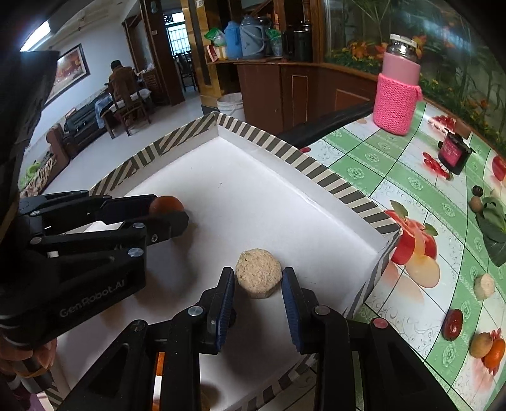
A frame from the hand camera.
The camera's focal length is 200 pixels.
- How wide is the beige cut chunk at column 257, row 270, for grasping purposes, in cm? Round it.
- A gripper closing on the beige cut chunk at column 257, row 270 needs an opening of about 3 cm.
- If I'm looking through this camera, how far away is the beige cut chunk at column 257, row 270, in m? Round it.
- Looking through the camera, the beige cut chunk at column 257, row 270 is about 0.11 m away.
